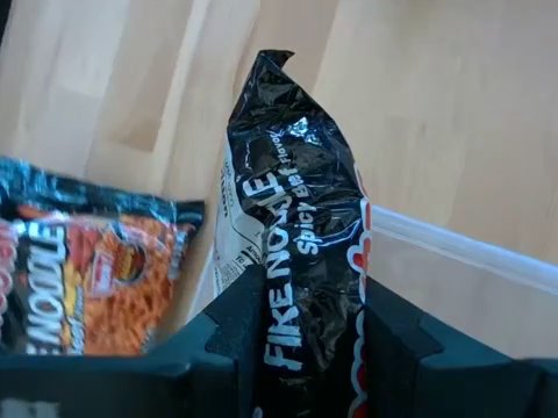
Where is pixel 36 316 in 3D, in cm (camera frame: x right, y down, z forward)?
(-13.0, 5.7, 19.3)

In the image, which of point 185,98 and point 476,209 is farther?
point 185,98

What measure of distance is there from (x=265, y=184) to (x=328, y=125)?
22 millimetres

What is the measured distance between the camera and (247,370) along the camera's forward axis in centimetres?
6.7

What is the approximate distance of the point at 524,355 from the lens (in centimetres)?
20.1

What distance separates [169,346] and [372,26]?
0.733ft

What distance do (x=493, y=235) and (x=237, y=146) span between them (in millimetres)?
169

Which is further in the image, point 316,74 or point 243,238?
point 316,74

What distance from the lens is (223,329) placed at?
0.219 feet

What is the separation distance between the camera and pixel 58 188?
213mm

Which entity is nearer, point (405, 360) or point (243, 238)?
point (405, 360)

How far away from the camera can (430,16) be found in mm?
220

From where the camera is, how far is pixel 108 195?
0.728 ft

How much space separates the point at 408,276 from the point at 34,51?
29.9cm

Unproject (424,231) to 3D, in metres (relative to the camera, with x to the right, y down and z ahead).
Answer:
(0.081, 0.013, 0.214)

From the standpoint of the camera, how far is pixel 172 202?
0.754 feet

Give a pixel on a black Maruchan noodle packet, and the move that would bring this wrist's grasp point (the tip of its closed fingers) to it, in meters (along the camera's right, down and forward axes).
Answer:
[288, 174], offset (-0.003, -0.029, -0.018)

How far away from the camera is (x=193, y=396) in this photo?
3.7 centimetres
